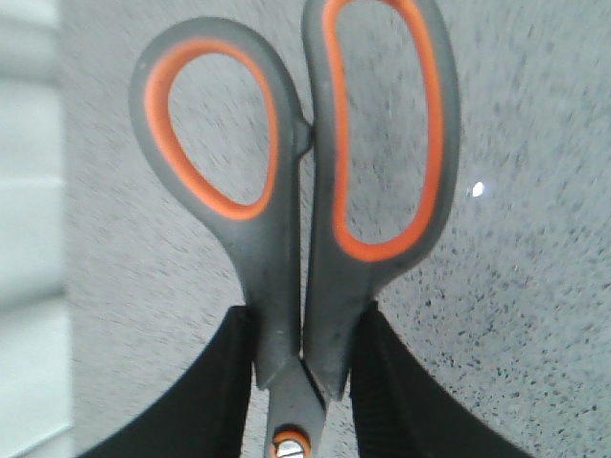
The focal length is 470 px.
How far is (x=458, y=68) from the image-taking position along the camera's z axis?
0.769ft

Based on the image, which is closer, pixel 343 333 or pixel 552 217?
pixel 343 333

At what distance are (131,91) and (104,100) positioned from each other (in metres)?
0.256

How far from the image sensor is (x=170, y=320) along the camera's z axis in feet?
1.090

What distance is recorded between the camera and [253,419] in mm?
313

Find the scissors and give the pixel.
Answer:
(306, 191)

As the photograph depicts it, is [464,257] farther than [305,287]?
Yes

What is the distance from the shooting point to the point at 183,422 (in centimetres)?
7.0

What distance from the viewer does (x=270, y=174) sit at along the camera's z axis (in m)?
0.108

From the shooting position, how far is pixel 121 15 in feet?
1.041

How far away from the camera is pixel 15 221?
329 millimetres

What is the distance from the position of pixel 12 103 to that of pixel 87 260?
120mm

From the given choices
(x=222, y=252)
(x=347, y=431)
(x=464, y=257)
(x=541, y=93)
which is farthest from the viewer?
(x=222, y=252)

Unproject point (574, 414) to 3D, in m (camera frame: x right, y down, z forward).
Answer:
(0.129, 0.089, 0.232)

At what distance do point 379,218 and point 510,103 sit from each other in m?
0.087

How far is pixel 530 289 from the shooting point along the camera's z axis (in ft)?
0.764

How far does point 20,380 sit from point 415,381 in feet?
1.123

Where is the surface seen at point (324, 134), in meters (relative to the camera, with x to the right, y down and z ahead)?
(0.004, -0.020, 0.101)
